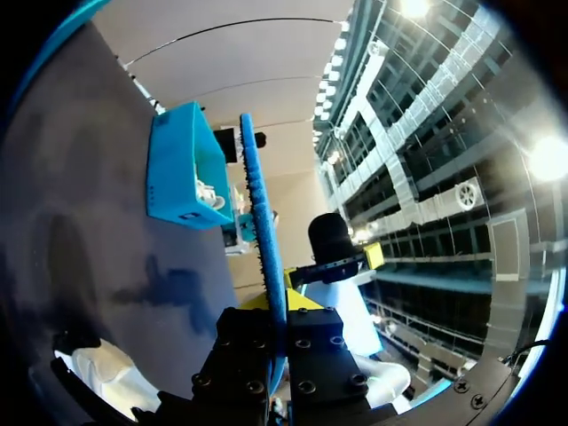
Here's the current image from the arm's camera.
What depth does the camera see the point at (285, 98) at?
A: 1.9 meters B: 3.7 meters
A

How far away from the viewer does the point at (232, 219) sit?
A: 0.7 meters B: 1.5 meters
A

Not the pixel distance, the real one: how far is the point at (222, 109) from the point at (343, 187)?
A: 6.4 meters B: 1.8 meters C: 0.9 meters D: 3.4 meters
A

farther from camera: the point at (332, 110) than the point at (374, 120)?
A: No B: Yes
B

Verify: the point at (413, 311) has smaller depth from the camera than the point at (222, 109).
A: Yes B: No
B

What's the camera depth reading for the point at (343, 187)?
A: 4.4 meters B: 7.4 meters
B

